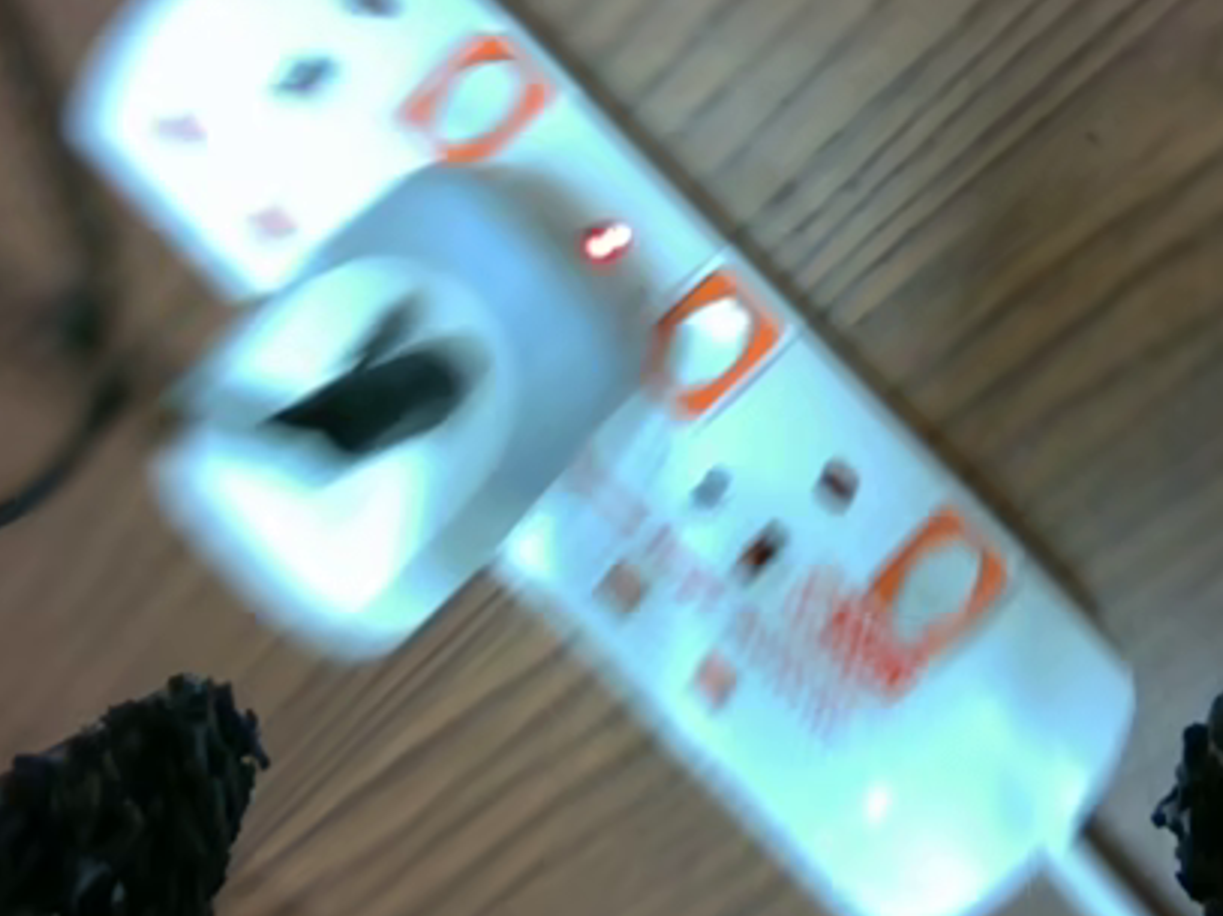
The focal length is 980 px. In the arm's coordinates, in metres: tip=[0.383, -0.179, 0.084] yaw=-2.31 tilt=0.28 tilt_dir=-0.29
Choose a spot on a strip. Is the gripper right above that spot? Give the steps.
Strip: at (809, 566)
Going straight down, the gripper lands at: (778, 523)
Error right in the picture ≈ 0.005 m
Error up in the picture ≈ -0.007 m
Picture right, in the arm's axes = (cos(yaw), sin(yaw)) = (cos(-2.31), sin(-2.31)) = (-0.674, -0.739)
Picture up, in the arm's axes = (-sin(yaw), cos(yaw)) = (0.739, -0.674)
Move = error right · picture right + error up · picture up = 0.005 · (-0.674, -0.739) + (-0.007) · (0.739, -0.674) = (-0.009, 0.001) m
New position = tip + move = (0.383, -0.179) + (-0.009, 0.001) = (0.374, -0.178) m
Length of the move = √((-0.009)² + 0.001²) = 0.009 m
Lined up (within 0.02 m)? 0.009 < 0.02, so yes
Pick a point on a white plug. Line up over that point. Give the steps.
White plug: at (362, 458)
Going straight down, the gripper lands at: (778, 523)
Error right in the picture ≈ -0.049 m
Error up in the picture ≈ 0.020 m
Picture right, in the arm's axes = (cos(yaw), sin(yaw)) = (cos(-2.31), sin(-2.31)) = (-0.674, -0.739)
Picture up, in the arm's axes = (-sin(yaw), cos(yaw)) = (0.739, -0.674)
Move = error right · picture right + error up · picture up = -0.049 · (-0.674, -0.739) + 0.020 · (0.739, -0.674) = (0.048, 0.023) m
New position = tip + move = (0.383, -0.179) + (0.048, 0.023) = (0.431, -0.156) m
Length of the move = √(0.048² + 0.023²) = 0.053 m
Lined up before the move (within 0.02 m)? 0.053 ≥ 0.02, so no
